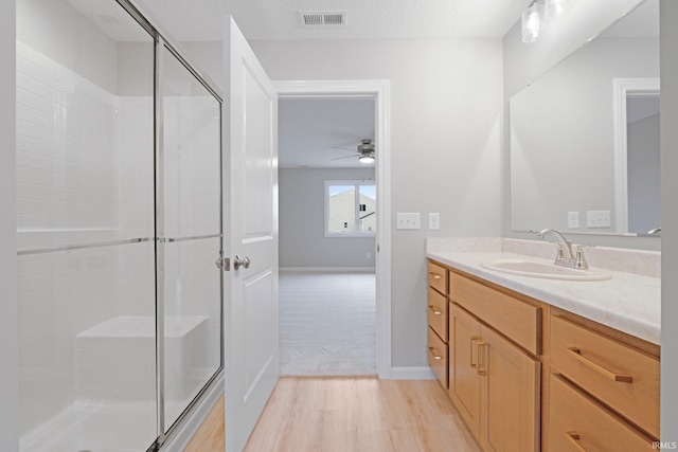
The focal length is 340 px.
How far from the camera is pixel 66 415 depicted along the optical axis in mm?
1748

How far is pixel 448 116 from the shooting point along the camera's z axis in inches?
91.7

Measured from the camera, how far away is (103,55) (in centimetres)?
216

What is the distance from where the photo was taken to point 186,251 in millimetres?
2180

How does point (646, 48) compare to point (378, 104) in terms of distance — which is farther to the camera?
point (378, 104)

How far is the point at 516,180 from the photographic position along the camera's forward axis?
7.22 ft

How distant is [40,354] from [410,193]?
2286 millimetres

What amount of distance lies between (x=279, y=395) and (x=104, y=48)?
245 centimetres

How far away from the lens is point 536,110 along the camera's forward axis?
2.00 meters

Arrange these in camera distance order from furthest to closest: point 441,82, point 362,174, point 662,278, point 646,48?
point 362,174 > point 441,82 > point 646,48 > point 662,278

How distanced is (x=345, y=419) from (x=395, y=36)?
2.40m

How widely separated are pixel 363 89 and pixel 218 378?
2137 mm

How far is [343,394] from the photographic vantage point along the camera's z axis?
2.10 meters

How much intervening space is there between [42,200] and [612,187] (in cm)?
279

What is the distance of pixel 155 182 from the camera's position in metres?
1.74

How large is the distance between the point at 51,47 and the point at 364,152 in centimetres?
411

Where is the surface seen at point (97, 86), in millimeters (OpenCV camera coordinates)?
(-1537, -892, 2156)

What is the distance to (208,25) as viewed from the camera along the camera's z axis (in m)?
2.19

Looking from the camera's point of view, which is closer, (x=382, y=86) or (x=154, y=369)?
(x=154, y=369)

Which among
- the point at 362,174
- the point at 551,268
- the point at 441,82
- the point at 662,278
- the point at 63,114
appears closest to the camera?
the point at 662,278

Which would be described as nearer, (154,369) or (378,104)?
(154,369)

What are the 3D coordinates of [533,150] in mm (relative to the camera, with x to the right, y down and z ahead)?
(1170, -453, 2035)

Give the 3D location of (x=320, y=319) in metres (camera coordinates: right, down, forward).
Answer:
(-0.21, 1.05, 3.79)
